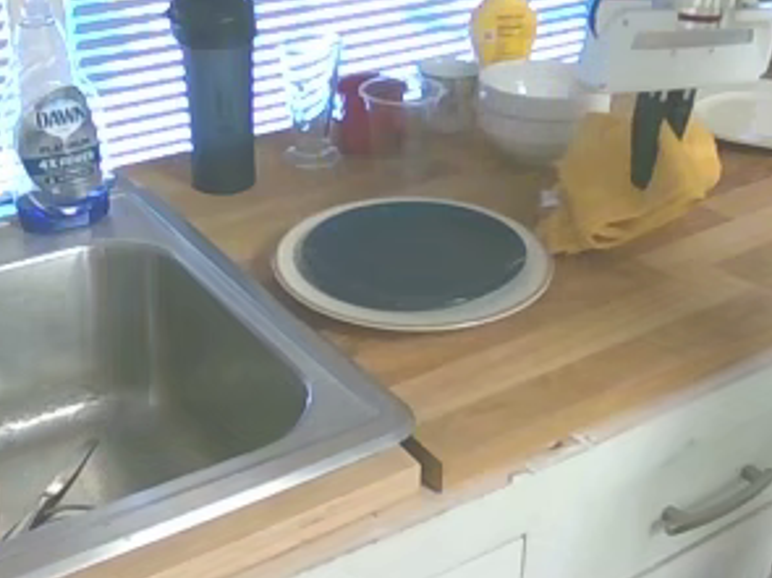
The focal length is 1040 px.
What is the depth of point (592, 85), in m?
0.89
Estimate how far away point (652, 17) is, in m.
0.88
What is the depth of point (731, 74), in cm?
94.4
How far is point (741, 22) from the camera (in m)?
0.92
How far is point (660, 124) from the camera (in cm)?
94.5
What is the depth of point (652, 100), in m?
0.93
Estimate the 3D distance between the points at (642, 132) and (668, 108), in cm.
3.1
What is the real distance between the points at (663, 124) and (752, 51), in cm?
10.4
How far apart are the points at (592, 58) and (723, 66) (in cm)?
14.3
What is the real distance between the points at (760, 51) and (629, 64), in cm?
14.9
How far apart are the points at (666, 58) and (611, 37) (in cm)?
6.8
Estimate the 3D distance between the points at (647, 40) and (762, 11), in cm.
11.6
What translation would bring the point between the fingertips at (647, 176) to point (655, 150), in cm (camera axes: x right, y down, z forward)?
-0.2, -2.3, -2.5
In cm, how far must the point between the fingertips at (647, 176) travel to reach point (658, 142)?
4.1
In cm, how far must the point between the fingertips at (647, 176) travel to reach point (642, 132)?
4.9
